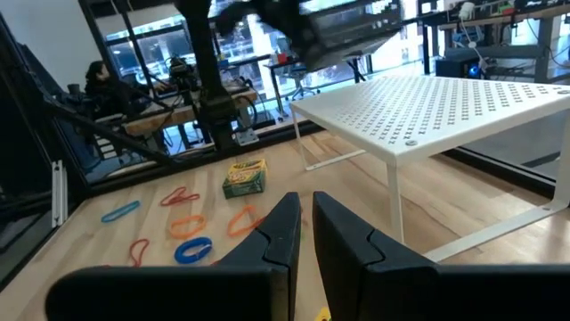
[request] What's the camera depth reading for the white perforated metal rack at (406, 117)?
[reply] 311 millimeters from the camera.
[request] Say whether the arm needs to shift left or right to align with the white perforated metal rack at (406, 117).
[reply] Pretty sure it's right.
